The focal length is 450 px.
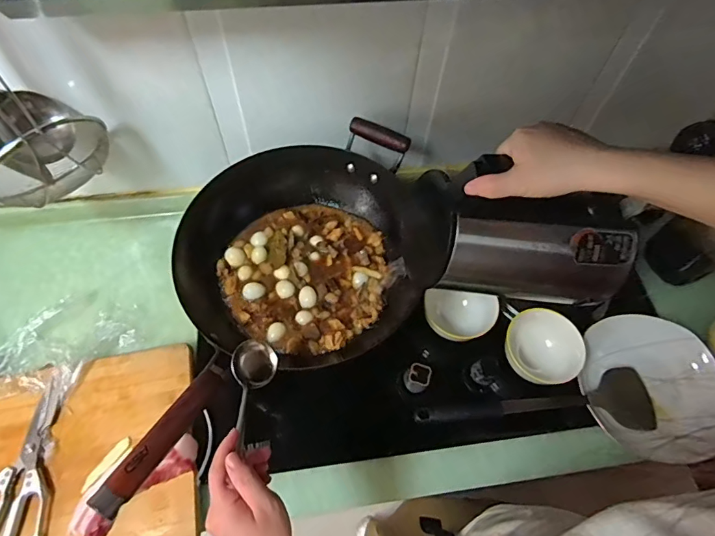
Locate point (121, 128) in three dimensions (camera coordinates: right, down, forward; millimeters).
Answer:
(-354, -208, 680)

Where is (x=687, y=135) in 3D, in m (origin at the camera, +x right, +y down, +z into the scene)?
(0.527, -0.211, 0.724)

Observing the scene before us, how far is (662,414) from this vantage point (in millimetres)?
717

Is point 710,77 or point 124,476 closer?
point 124,476

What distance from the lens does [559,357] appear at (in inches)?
27.01

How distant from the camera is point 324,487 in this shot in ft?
2.095

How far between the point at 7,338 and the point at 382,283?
58.3 cm

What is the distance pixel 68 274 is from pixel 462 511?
796mm

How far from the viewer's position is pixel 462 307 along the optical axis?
0.729 meters

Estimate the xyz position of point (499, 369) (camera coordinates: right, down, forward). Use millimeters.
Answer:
(217, 155, 694)

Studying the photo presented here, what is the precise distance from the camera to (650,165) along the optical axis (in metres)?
0.351

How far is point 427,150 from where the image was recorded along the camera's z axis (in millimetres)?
784

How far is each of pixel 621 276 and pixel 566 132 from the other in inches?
8.43

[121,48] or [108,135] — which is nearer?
[121,48]

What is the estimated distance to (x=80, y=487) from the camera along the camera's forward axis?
60.5 cm

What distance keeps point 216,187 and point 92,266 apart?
33.3 centimetres

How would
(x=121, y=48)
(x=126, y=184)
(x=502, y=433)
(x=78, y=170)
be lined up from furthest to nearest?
1. (x=126, y=184)
2. (x=502, y=433)
3. (x=78, y=170)
4. (x=121, y=48)

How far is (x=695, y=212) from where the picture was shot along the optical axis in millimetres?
351

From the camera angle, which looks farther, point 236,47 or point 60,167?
point 60,167

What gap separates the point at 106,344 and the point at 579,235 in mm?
671

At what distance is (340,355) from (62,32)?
0.527m

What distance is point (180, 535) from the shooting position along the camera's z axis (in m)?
0.577

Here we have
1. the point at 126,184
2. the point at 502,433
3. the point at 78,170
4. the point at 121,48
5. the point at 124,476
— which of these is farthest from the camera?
the point at 126,184
